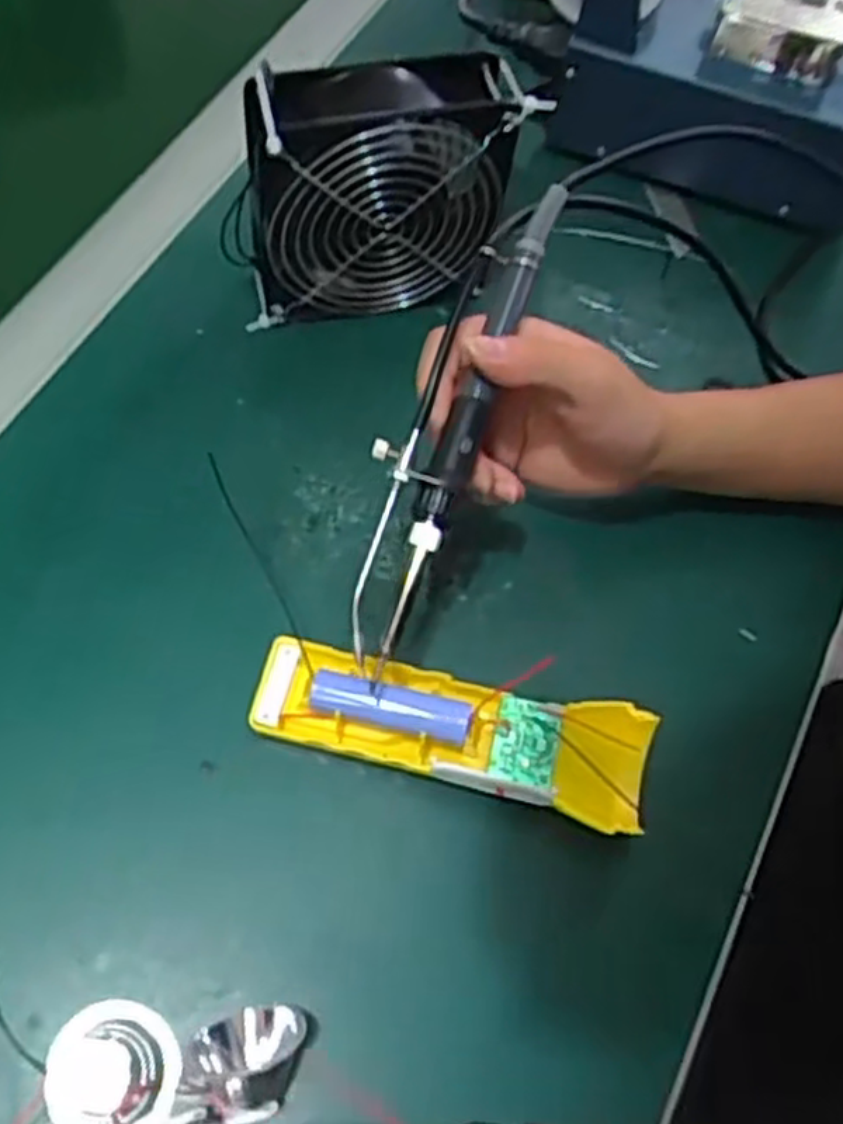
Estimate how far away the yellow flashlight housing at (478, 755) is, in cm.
40.4
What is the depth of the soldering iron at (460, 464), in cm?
38.4
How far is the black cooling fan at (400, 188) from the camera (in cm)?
48.1
